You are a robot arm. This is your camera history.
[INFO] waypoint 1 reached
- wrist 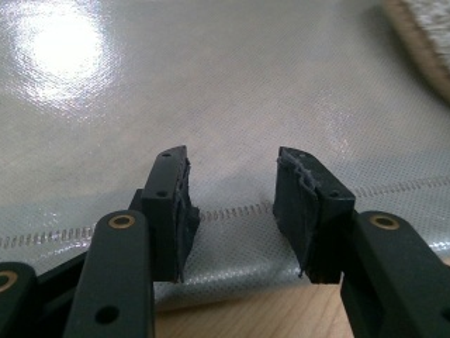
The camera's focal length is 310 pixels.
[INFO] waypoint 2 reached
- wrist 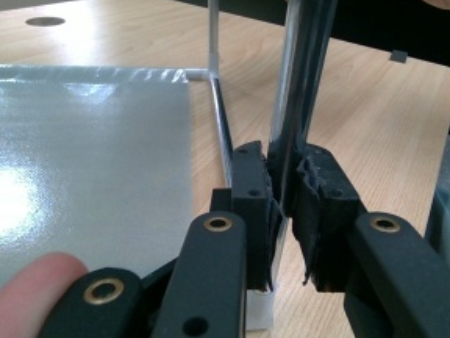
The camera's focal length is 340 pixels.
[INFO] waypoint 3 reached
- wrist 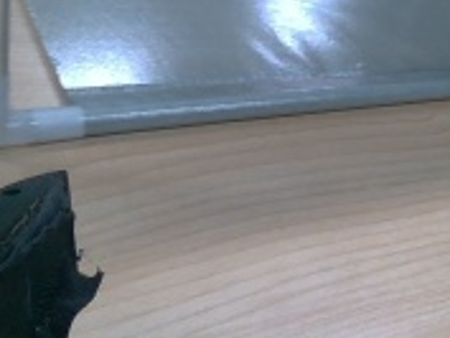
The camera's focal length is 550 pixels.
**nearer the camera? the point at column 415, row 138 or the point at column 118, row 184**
point at column 118, row 184

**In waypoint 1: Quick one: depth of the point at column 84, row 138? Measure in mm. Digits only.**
115

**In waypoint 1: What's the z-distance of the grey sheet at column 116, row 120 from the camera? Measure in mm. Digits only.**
123

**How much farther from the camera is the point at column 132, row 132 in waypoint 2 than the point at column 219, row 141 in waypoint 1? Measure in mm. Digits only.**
144

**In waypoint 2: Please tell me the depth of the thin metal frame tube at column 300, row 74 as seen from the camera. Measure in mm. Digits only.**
80

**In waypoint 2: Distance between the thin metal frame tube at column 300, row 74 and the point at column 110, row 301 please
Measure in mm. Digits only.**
62

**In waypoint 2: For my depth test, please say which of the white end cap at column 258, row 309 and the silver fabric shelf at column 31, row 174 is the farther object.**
silver fabric shelf

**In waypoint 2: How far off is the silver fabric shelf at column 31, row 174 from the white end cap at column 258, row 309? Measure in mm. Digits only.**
164

